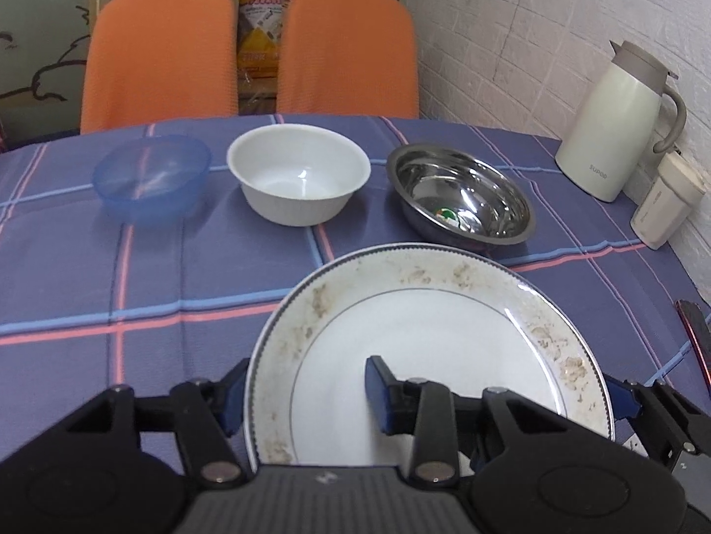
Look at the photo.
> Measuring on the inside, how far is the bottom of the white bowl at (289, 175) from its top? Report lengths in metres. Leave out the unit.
0.04
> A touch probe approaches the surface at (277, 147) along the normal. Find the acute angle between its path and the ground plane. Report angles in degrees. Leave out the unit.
31
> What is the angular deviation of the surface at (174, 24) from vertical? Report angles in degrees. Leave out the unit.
21
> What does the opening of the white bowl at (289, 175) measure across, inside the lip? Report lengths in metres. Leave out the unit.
0.10
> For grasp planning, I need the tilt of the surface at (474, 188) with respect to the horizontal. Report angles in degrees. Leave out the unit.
36
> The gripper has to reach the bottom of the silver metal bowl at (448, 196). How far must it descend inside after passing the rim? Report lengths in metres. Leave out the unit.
0.03
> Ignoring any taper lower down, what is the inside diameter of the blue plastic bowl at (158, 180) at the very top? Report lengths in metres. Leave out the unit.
0.09
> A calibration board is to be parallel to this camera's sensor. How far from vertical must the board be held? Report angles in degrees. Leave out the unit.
46
